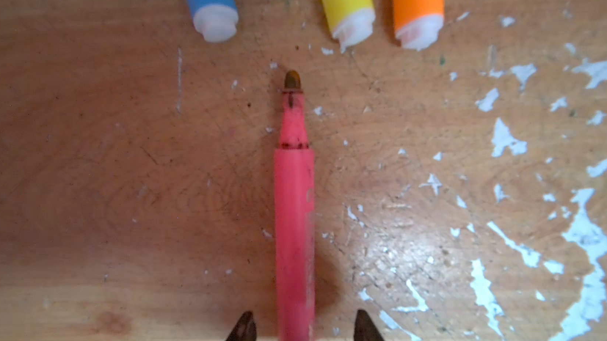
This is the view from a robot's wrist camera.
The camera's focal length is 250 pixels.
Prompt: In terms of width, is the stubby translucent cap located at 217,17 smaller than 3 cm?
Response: Yep

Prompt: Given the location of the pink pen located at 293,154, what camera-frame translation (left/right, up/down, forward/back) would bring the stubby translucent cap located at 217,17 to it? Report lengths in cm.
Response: 2 cm to the right, 4 cm down, 1 cm forward

